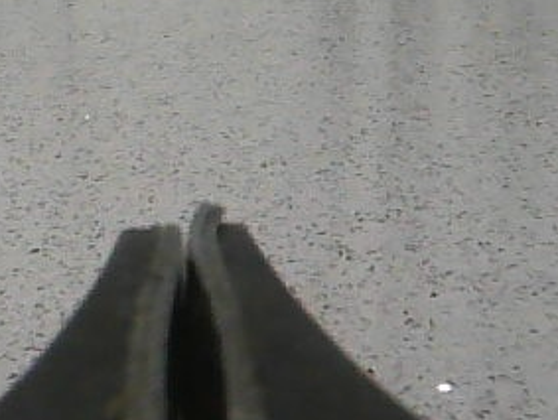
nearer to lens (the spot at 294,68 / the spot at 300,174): spot at 300,174
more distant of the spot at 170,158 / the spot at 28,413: spot at 170,158
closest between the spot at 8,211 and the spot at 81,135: spot at 8,211
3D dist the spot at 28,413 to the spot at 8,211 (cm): 26
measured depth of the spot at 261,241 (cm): 31
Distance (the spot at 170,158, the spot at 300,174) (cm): 5
